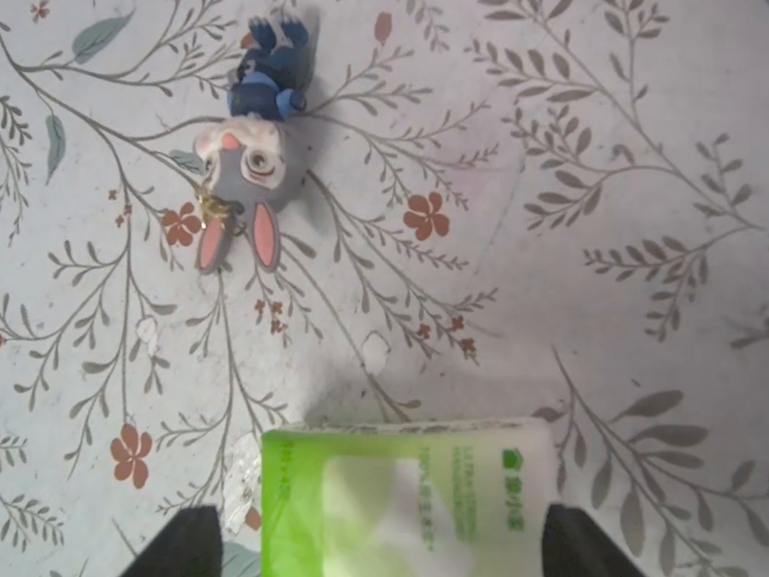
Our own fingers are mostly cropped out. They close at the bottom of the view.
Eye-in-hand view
| fingertip distance (the lone green pack at (407, 553)) | 25 millimeters |
| lateral and vertical gripper move to the bunny keychain at (248, 151) | left: 39 millimeters, up: 46 millimeters |
| gripper advance to level with the bunny keychain at (248, 151) | 80 millimeters |
